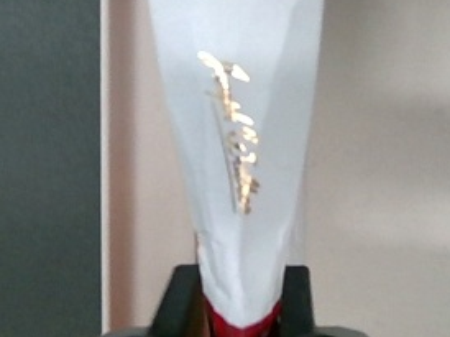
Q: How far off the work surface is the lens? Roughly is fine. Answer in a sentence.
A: It's 23 centimeters up.
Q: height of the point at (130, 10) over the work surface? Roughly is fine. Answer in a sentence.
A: It's 0 centimeters up.
